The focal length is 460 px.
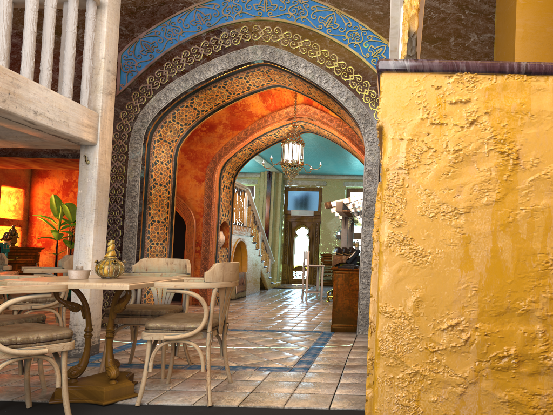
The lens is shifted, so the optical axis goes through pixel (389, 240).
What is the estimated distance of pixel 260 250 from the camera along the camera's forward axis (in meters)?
14.7

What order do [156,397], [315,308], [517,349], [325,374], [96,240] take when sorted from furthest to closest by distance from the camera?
[315,308]
[96,240]
[325,374]
[156,397]
[517,349]

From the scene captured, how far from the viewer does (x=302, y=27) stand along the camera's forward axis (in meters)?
7.58

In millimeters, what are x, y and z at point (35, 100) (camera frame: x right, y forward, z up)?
(-3404, 4425, 1343)

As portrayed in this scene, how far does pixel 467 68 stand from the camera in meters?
1.66

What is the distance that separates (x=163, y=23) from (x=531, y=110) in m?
7.93

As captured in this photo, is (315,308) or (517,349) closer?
(517,349)

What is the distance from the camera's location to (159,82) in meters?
7.54

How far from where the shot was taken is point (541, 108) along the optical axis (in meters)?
1.66

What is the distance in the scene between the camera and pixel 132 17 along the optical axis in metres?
7.59

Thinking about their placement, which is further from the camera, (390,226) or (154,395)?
(154,395)

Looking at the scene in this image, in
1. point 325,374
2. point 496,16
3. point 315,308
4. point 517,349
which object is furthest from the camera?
point 315,308

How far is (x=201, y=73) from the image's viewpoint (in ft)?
24.4

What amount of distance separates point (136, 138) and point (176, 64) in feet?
4.50

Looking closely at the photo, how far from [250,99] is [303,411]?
8612mm

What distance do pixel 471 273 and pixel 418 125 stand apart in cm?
57

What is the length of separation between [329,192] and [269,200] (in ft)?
7.82

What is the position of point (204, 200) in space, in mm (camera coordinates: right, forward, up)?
(-4252, 10678, 935)

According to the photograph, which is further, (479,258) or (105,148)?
(105,148)

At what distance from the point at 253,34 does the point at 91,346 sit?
17.2 ft

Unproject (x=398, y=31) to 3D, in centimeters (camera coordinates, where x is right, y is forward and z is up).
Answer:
(6, 327, 149)

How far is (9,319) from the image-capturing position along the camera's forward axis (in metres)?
3.74

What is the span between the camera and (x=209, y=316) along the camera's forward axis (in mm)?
3854
